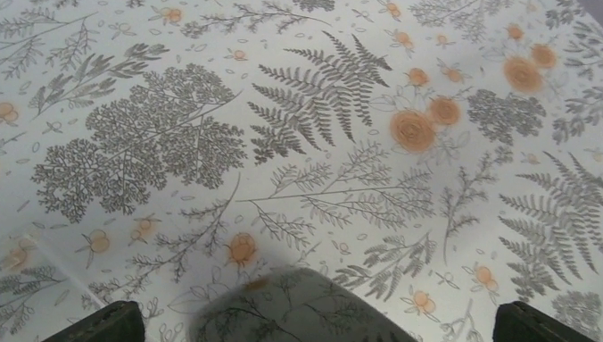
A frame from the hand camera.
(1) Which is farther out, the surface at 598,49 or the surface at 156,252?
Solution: the surface at 598,49
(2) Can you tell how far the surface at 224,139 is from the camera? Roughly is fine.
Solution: 30 cm
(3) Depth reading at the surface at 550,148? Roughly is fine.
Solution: 35 cm
